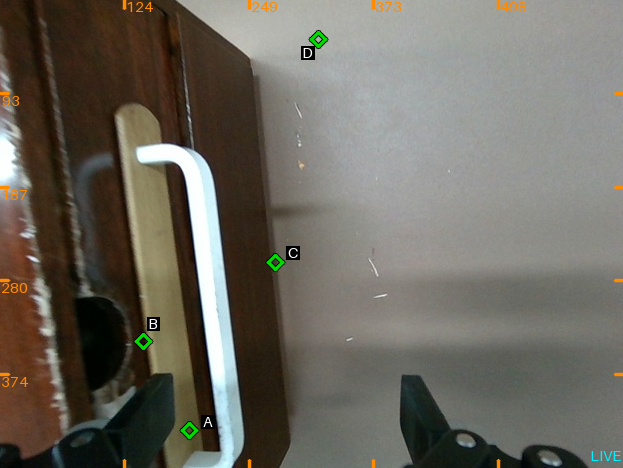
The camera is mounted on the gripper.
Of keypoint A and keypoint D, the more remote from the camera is keypoint D.
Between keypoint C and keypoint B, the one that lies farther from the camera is keypoint C.
